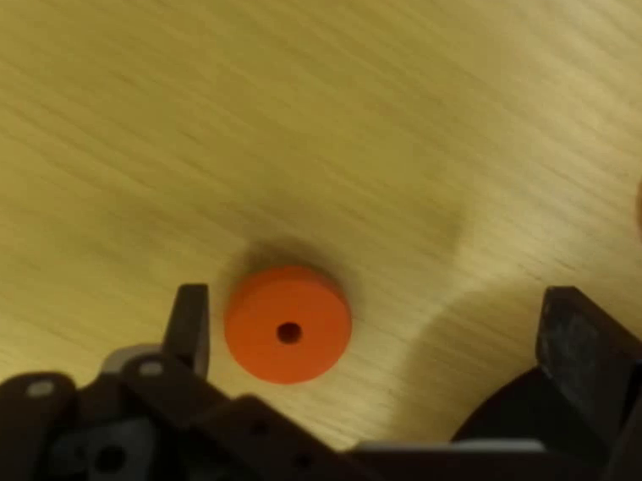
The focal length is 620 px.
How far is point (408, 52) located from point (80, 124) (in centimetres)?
8.7

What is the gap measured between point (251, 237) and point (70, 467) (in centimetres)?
8.3

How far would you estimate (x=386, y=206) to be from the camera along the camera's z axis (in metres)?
0.177

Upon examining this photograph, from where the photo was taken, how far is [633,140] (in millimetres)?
181

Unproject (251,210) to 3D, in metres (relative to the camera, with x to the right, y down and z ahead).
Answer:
(-0.019, -0.009, 0.171)

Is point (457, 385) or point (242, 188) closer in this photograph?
point (242, 188)

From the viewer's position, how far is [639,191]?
0.187 m

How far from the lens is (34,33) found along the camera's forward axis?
5.69 inches

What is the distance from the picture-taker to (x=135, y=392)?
0.106 m

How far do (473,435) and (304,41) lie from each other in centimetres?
13.8

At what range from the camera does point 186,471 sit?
0.097 metres

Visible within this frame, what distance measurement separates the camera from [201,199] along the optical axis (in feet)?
0.551

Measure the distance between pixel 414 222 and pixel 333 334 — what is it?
3.9cm

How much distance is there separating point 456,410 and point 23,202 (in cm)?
14.9

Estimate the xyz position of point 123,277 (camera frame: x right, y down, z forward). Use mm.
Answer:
(-57, 11, 174)

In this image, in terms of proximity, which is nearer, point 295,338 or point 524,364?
point 295,338

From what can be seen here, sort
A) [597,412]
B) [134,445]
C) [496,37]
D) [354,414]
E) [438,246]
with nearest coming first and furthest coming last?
[134,445]
[597,412]
[496,37]
[438,246]
[354,414]

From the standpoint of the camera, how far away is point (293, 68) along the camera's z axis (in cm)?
15.8

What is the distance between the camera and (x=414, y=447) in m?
0.100

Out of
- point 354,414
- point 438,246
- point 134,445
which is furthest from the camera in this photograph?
point 354,414

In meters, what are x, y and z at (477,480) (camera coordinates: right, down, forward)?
(0.022, 0.034, 0.093)

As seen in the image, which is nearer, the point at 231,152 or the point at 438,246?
the point at 231,152
